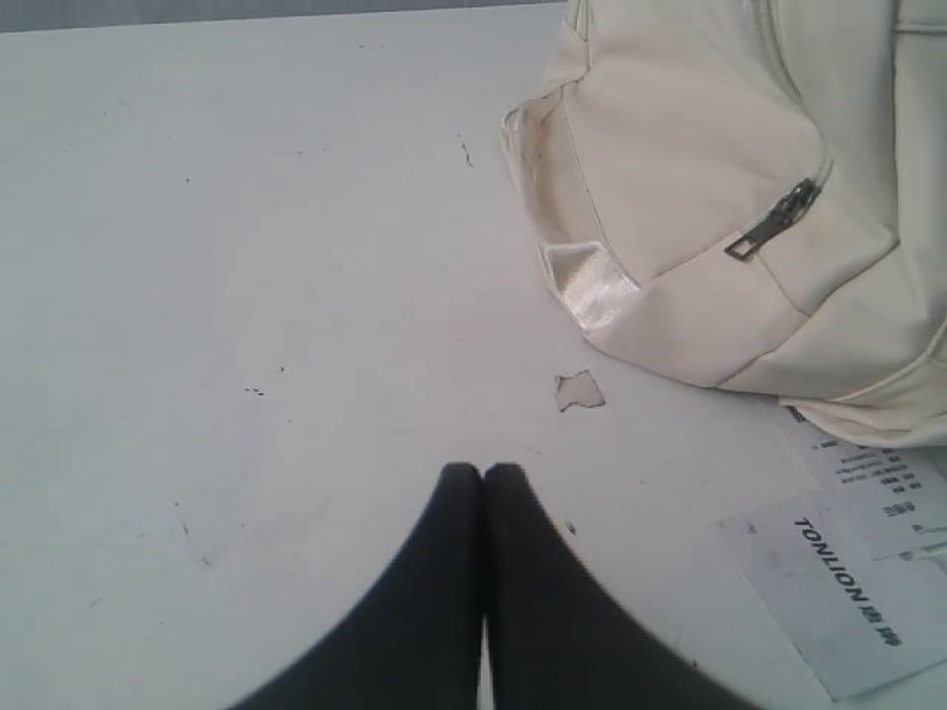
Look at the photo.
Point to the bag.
x=739, y=191
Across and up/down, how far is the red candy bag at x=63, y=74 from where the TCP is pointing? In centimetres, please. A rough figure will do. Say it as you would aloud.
not in view
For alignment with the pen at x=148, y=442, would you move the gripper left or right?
no pen in view
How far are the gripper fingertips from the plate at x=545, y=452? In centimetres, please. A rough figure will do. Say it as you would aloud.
no plate in view
